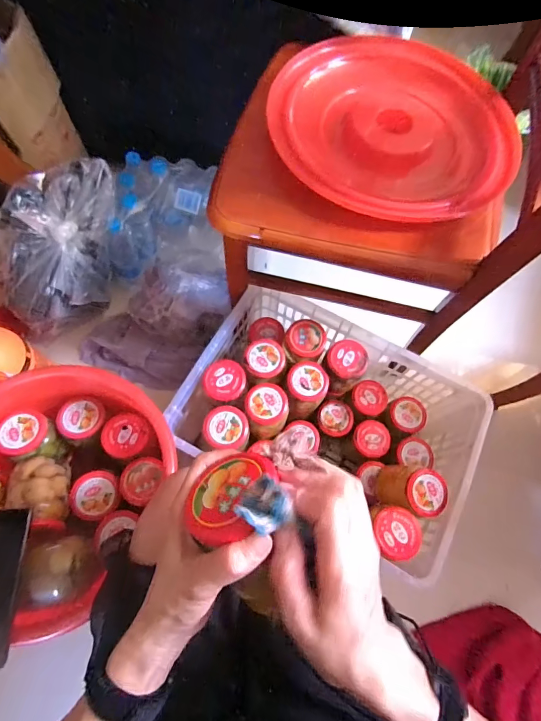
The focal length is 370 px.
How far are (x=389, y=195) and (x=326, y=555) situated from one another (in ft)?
1.600

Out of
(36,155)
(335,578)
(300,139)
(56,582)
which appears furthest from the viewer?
(36,155)

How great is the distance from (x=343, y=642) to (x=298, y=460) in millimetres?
111

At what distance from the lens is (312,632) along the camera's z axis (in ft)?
0.733

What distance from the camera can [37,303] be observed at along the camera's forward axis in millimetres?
713

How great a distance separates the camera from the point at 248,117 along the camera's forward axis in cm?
59.0

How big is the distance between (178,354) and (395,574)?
0.610 metres

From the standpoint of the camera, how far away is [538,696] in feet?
2.207

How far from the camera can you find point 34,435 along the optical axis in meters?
0.568

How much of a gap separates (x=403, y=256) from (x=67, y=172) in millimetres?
644

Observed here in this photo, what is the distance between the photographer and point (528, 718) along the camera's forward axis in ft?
2.153

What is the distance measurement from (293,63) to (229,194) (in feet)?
0.795

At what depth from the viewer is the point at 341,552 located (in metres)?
0.223

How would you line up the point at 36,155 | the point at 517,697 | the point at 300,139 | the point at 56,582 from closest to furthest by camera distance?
the point at 56,582
the point at 300,139
the point at 517,697
the point at 36,155

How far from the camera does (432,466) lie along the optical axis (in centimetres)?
70.3

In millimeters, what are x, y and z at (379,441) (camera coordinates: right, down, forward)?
(214, 158, 725)

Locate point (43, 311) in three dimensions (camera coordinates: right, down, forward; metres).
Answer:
(-0.446, -0.095, 0.728)

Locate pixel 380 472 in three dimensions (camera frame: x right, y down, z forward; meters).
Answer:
(0.203, 0.206, 0.679)

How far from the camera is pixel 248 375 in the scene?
65.8 cm

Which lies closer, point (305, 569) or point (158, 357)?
point (305, 569)

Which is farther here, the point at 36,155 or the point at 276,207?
the point at 36,155

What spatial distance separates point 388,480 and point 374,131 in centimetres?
56.9

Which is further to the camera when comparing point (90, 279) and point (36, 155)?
point (36, 155)
